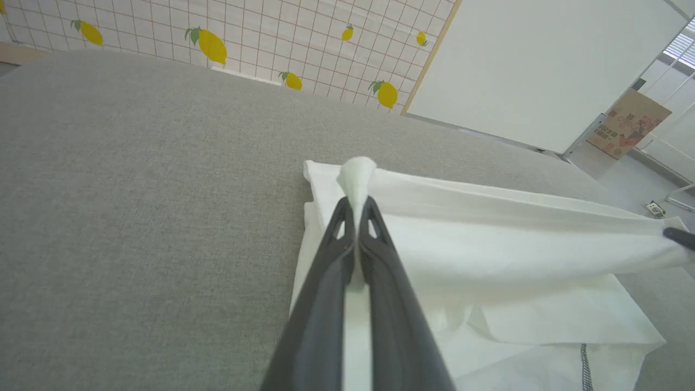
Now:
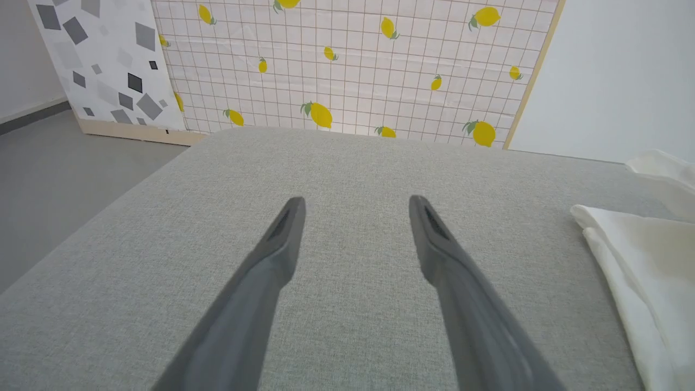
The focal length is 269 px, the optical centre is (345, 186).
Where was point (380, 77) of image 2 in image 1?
[288, 14]
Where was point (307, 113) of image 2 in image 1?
[194, 41]
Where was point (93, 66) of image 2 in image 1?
out of view
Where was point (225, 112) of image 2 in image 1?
[73, 23]
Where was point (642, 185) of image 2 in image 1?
[504, 160]
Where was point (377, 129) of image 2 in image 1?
[281, 74]
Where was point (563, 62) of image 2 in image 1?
[461, 35]
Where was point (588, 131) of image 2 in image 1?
[470, 104]
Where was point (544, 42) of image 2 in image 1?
[450, 12]
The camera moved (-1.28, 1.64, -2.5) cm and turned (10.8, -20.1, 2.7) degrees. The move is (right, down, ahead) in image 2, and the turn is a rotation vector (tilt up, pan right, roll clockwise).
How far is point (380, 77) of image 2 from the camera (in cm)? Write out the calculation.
In image 1: (288, 14)
Lens distortion: small
Without the rotation = (288, 14) rotated by (-10.8, 20.1, -2.7) degrees = (378, 81)
Disparity in y = 81 - 77 = 4 px, too small to triangulate
Depth by eye ≈ 90.2 cm
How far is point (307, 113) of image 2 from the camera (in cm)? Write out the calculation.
In image 1: (194, 41)
Lens distortion: small
Without the rotation = (194, 41) rotated by (-10.8, 20.1, -2.7) degrees = (303, 117)
Disparity in x = 303 - 307 = -4 px, too small to triangulate
Depth by eye ≈ 101.0 cm
